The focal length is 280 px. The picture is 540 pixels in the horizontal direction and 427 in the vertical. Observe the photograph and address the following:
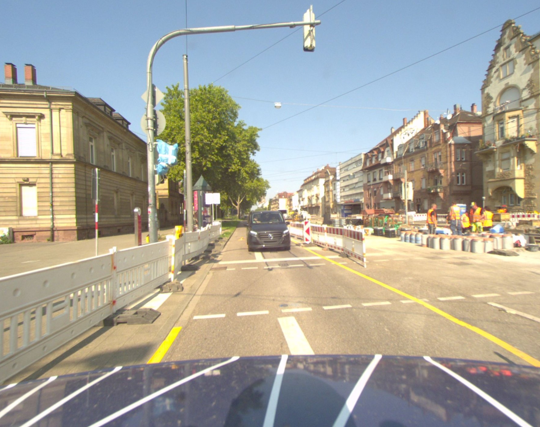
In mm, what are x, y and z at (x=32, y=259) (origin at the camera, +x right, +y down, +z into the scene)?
(-9564, 1891, 11795)

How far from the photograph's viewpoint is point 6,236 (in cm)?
1833

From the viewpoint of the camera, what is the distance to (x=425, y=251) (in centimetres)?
1114

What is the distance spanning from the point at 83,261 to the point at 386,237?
1502 cm

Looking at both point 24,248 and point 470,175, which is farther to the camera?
point 470,175

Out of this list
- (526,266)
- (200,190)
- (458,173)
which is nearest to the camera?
(526,266)

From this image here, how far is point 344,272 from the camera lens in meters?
8.04

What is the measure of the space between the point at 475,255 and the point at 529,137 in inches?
1043

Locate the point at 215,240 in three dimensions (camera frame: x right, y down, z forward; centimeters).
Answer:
(-314, 160, 1659)

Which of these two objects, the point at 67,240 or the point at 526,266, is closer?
the point at 526,266

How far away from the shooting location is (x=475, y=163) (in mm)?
38282

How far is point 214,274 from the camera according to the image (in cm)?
849

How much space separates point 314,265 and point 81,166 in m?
18.8

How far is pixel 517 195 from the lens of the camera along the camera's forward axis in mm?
27661

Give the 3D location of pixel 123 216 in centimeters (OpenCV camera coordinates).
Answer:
(-1334, 33, 2633)

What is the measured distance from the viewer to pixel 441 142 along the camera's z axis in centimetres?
3946

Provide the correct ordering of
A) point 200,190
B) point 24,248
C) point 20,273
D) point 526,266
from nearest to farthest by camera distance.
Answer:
point 526,266 → point 20,273 → point 24,248 → point 200,190

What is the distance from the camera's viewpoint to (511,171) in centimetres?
2766

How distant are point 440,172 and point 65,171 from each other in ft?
143

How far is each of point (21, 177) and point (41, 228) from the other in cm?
348

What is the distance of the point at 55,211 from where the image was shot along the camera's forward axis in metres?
19.0

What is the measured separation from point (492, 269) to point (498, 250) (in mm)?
2482

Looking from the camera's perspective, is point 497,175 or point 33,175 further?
point 497,175
